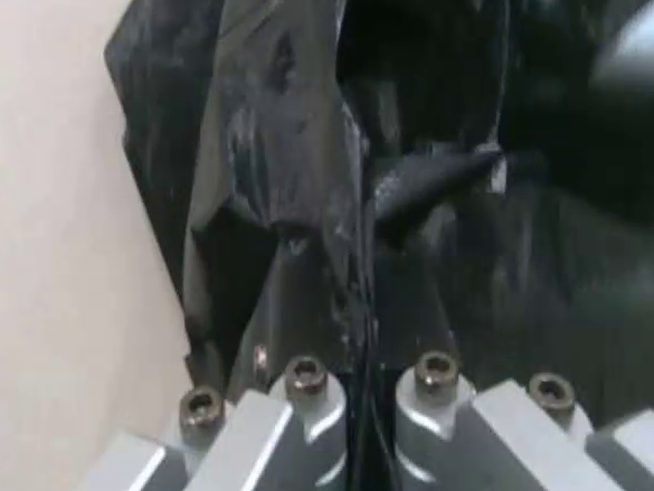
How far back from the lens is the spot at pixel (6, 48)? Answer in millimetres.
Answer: around 235 mm
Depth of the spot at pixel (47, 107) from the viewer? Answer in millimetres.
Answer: around 246 mm
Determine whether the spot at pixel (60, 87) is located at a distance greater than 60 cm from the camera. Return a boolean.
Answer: false
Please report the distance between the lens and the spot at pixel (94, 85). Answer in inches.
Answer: around 9.9 in
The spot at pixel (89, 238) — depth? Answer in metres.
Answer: around 0.267 m
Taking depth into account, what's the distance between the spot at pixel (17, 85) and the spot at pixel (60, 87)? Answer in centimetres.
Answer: around 1.9 cm
